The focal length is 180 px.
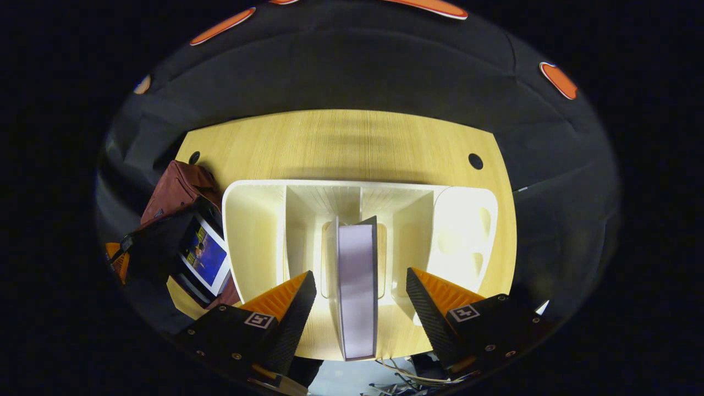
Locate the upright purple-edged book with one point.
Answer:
(357, 286)

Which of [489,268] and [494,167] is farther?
[494,167]

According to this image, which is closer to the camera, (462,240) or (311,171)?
(462,240)

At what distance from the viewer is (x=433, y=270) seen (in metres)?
0.170

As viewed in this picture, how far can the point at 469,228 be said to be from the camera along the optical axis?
0.172 metres

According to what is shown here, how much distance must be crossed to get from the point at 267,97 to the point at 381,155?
318mm

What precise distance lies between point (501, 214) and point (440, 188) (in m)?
0.342

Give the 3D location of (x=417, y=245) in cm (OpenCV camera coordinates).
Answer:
(8.3, 6.1, 20.9)

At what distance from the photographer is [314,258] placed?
33.0 cm

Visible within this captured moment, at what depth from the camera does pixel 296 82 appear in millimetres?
259

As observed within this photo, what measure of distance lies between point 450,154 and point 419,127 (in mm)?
113

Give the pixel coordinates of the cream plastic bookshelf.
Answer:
(253, 231)

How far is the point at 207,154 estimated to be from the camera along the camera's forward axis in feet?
1.274

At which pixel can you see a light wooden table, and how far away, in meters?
(341,140), 0.389 meters

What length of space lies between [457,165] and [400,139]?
0.164 meters

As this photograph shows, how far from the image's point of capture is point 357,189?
188mm

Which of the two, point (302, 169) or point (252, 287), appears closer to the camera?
point (252, 287)

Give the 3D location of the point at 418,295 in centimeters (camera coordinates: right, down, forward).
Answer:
(4.8, 7.7, 10.5)

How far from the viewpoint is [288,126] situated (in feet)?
1.307

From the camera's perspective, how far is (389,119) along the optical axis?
1.332 ft
